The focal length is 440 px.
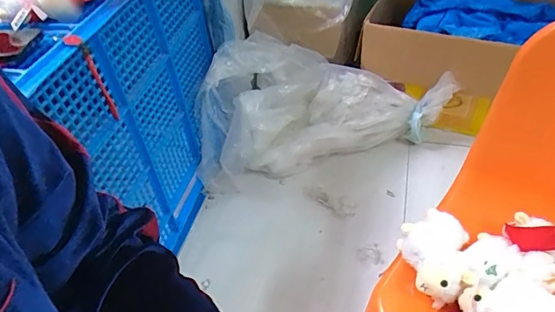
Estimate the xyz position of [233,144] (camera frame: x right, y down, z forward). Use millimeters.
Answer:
(-98, -26, 1004)

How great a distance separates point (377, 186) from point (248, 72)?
0.414 m

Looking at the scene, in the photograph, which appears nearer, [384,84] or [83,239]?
[83,239]

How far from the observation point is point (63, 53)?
645 millimetres

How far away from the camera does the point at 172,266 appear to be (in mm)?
378

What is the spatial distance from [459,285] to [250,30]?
0.848 m

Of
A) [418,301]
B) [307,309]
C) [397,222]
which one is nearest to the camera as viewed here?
[418,301]

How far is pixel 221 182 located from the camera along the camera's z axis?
1.112m

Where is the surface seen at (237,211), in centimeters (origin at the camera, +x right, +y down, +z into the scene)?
(-9.6, 13.5, 108.1)

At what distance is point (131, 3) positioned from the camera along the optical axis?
0.795 metres

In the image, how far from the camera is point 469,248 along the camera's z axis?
53.9cm

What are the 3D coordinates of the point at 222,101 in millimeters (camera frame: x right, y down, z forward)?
(-126, -126, 1047)

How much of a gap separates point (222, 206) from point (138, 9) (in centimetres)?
48.8

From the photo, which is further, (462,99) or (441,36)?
(462,99)

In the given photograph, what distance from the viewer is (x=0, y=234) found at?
9.71 inches

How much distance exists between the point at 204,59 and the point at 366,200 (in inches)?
19.65

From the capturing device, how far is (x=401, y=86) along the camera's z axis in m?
1.121

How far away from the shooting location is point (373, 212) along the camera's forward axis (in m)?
1.022

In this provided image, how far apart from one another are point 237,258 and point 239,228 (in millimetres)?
76

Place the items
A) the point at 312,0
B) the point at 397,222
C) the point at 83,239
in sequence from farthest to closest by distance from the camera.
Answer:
the point at 312,0 → the point at 397,222 → the point at 83,239

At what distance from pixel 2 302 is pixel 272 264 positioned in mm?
791

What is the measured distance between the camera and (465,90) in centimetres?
111.2
